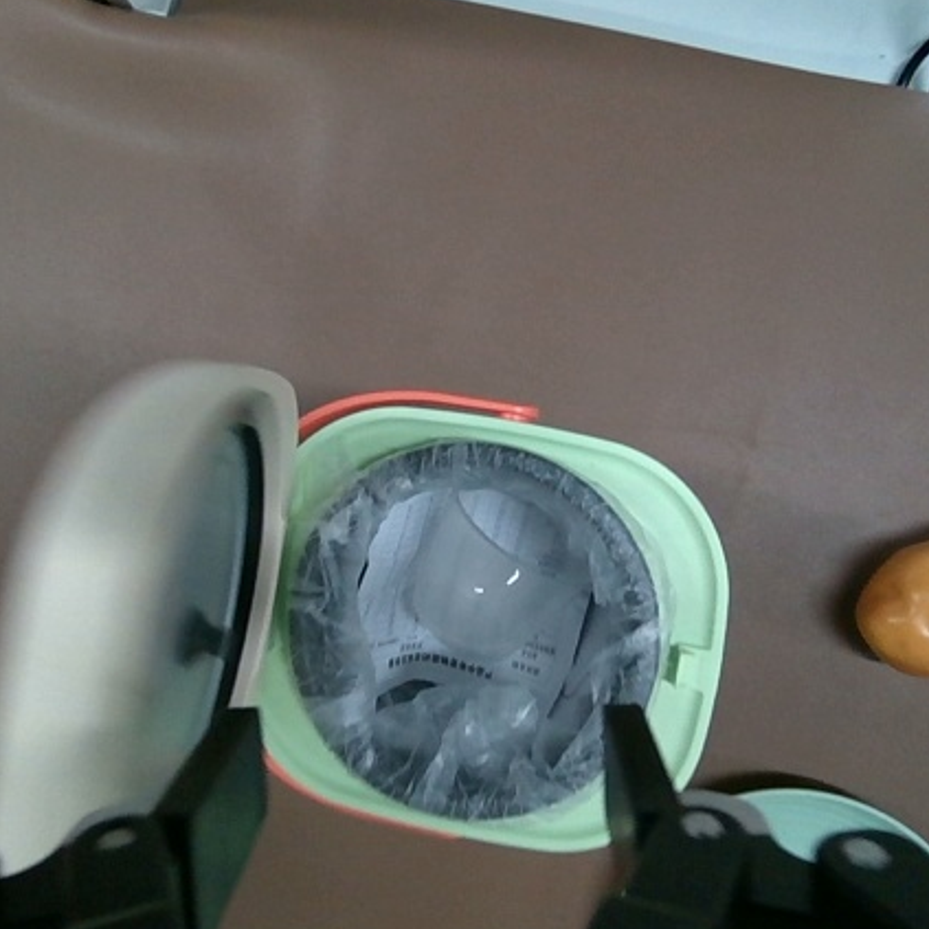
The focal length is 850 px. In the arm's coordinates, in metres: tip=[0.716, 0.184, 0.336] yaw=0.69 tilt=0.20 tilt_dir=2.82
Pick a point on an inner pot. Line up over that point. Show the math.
Inner pot: pixel (473, 638)
Spot straight below the gripper: (516, 593)
Offset right in the picture ≈ -0.016 m
Offset up in the picture ≈ -0.016 m
Picture right, in the arm's axes = (cos(yaw), sin(yaw)) = (cos(0.69), sin(0.69)) = (0.771, 0.637)
Picture up, in the arm's axes = (-sin(yaw), cos(yaw)) = (-0.637, 0.771)
Move = offset right × picture right + offset up × picture up = -0.016 × (0.771, 0.637) + (-0.016) × (-0.637, 0.771) = (-0.002, -0.023) m
Goal = tip + move = (0.716, 0.184) + (-0.002, -0.023) = (0.714, 0.161) m
Distance to move = √((-0.002)² + (-0.023)²) = 0.023 m
Lined up before moving (within 0.02 m)? 0.023 ≥ 0.02, so no
